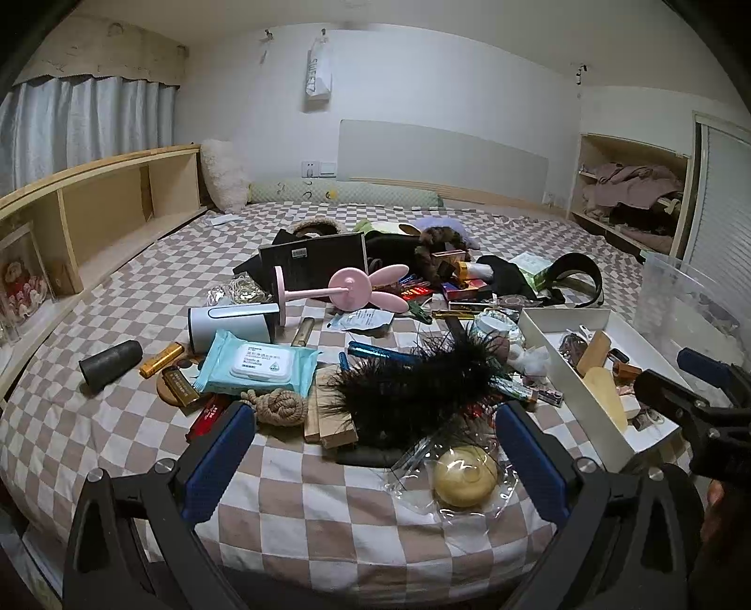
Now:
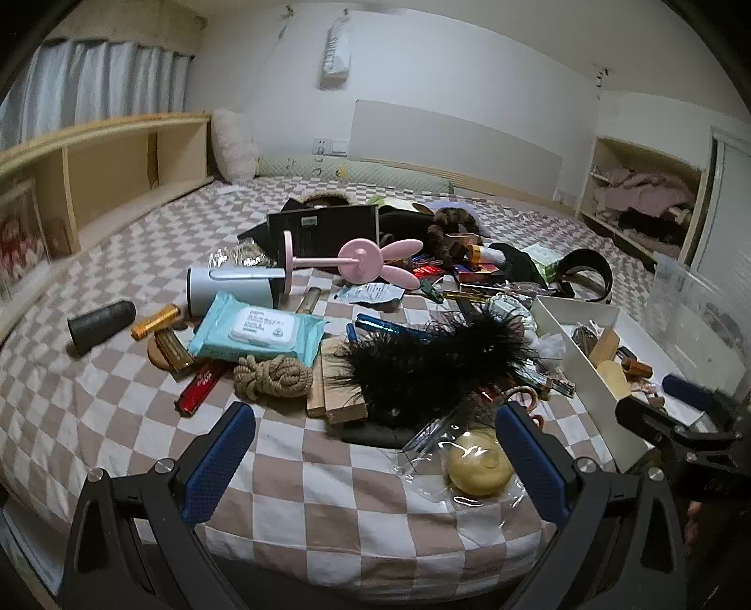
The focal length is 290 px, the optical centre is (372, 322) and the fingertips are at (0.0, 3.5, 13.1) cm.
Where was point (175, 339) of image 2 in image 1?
[181, 376]
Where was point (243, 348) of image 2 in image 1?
[244, 383]
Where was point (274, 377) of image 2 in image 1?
[273, 409]
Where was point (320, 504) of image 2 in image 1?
[319, 519]
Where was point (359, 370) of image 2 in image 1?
[349, 399]
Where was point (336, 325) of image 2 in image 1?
[329, 355]
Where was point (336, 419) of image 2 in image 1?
[330, 444]
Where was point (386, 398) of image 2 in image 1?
[375, 422]
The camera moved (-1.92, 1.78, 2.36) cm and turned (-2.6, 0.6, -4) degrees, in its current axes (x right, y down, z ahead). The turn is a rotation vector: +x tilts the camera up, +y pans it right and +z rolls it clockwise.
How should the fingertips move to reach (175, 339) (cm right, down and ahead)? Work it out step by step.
Match in image 1: (181, 376)
Lens distortion: too large to triangulate
Depth: about 27.1 cm
Right of the camera: about -22.3 cm
Down from the camera: about 1.9 cm
From the fingertips = (right, down, depth) - fingertips = (-22.3, 1.9, 27.1) - (0.0, 3.5, 13.1) = (-22.3, -1.6, 14.0) cm
Would closing now pinch that exact spot? no
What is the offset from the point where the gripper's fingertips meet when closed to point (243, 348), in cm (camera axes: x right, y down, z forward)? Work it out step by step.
Match in image 1: (244, 383)
Lens distortion: too large to triangulate
Depth: about 26.5 cm
Right of the camera: about -12.8 cm
Down from the camera: about 2.6 cm
From the fingertips = (right, down, depth) - fingertips = (-12.8, 2.6, 26.5) - (0.0, 3.5, 13.1) = (-12.8, -0.9, 13.4) cm
Would closing now pinch that exact spot? no
